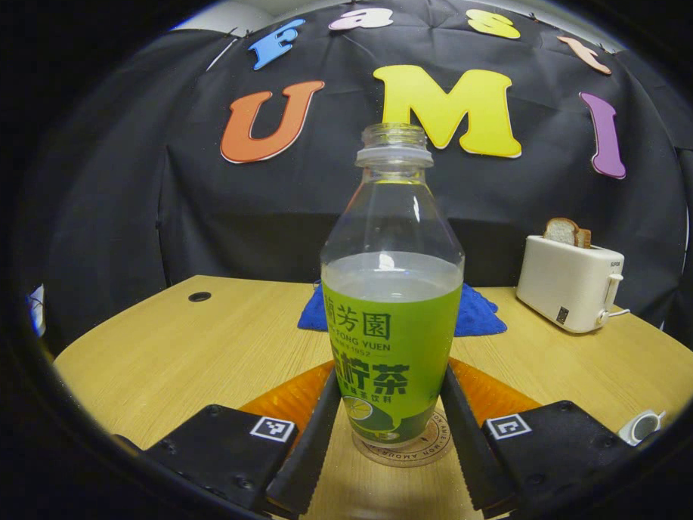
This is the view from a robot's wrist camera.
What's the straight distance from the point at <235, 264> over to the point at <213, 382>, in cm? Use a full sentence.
A string stretched from the point at <235, 264> to the point at <213, 382> would measure 41.5 centimeters.
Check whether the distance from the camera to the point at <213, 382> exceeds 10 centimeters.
Yes
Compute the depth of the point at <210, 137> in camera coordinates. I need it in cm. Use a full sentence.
In this image, the depth of the point at <210, 137> is roughly 51.4 centimeters.
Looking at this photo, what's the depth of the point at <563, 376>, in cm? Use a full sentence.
The range from the camera to the point at <563, 376> is 15.8 centimeters.
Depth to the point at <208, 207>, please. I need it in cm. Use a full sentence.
Measured from the camera, the point at <208, 207> is 54.5 centimeters away.
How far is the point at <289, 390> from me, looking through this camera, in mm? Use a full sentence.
The camera sees the point at <289, 390> at a depth of 102 millimeters.
